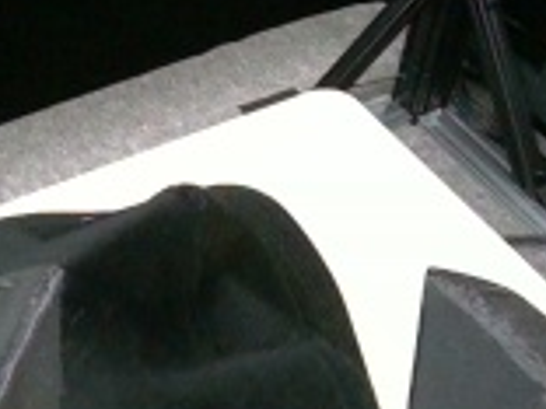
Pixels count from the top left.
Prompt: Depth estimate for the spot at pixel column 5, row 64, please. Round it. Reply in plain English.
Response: Estimated at 1.1 meters.

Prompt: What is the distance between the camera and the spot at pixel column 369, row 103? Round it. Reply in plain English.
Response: 1.5 meters.

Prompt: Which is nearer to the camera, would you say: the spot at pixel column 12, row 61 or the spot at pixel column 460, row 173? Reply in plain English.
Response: The spot at pixel column 12, row 61 is closer.

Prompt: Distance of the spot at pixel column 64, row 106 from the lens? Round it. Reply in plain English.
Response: I'd estimate 1.3 meters.

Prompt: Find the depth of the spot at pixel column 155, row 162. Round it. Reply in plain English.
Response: Estimated at 0.5 meters.

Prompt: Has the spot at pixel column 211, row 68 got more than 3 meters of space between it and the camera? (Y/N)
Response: N.

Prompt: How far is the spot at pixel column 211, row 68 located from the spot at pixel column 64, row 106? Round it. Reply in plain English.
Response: About 0.3 meters, straight-line.

